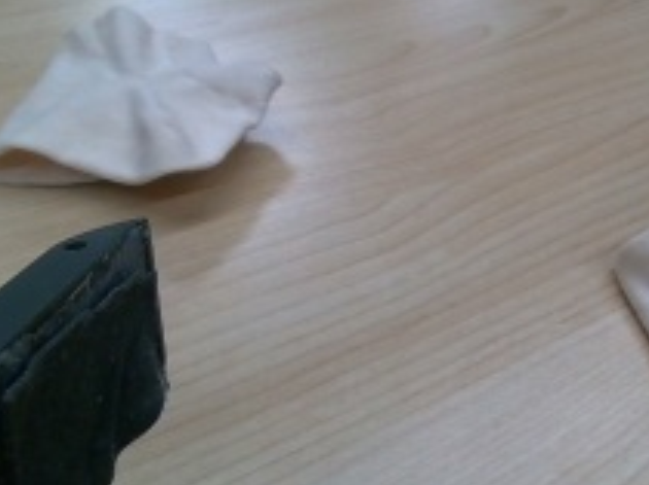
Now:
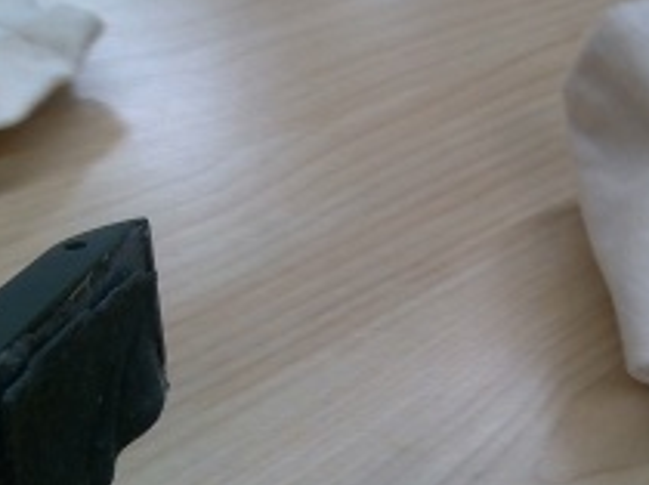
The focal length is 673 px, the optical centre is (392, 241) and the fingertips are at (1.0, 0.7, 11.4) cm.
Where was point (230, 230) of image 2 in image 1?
[396, 267]
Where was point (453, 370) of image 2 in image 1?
[607, 403]
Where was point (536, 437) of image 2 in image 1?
out of view
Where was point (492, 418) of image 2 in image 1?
[644, 450]
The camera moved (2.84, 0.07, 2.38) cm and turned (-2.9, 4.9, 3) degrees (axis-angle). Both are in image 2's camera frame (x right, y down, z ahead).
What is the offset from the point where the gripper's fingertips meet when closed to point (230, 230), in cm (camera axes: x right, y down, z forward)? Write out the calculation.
In image 1: (396, 267)
Lens distortion: small
Corrected for the turn = (396, 267) rotated by (2.9, -4.9, -3) degrees = (339, 234)
Shift in x = 339 - 230 = 109 px
Pixels from centre = 339 - 392 = -53 px
Depth = (focal length * move right - pixels from centre * move ahead) / shift = (673 * 2.84 - (-53) * 2.38) / 109 = (1911.32 - (-126.14)) / 109 = 2037.46 / 109 = 18.7 cm
Right of the camera = (x - centre x) * depth / focal length = (230 - 392) * 18.7 / 673 = -4.5 cm
Down from the camera = (y - centre y) * depth / focal length = (230 - 241) * 18.7 / 673 = -0.3 cm
From the fingertips = (right, down, depth) - fingertips = (-4.5, -0.3, 18.7) - (1.0, 0.7, 11.4) = (-5.5, -1.0, 7.3) cm
Between the fingers? no
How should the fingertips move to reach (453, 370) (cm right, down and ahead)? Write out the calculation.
In image 1: (607, 403)
Lens distortion: small
Corrected for the turn = (607, 403) rotated by (2.9, -4.9, -3) degrees = (550, 354)
Shift in x = 550 - 453 = 97 px
Pixels from centre = 550 - 392 = 158 px
Depth = (focal length * move right - pixels from centre * move ahead) / shift = (673 * 2.84 - 158 * 2.38) / 97 = (1911.32 - 376.04) / 97 = 1535.28 / 97 = 15.8 cm
Right of the camera = (x - centre x) * depth / focal length = (453 - 392) * 15.8 / 673 = 1.4 cm
Down from the camera = (y - centre y) * depth / focal length = (370 - 241) * 15.8 / 673 = 3.0 cm
From the fingertips = (right, down, depth) - fingertips = (1.4, 3.0, 15.8) - (1.0, 0.7, 11.4) = (0.4, 2.3, 4.4) cm
Between the fingers? no
